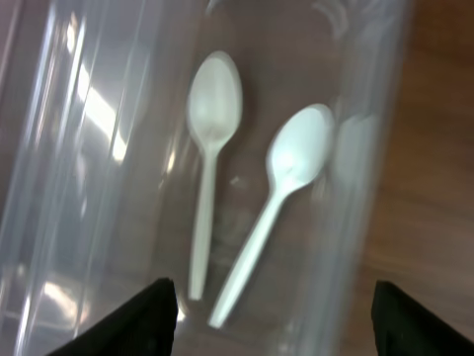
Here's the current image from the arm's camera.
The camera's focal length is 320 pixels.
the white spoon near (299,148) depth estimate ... 211mm
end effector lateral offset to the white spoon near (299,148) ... right 16mm
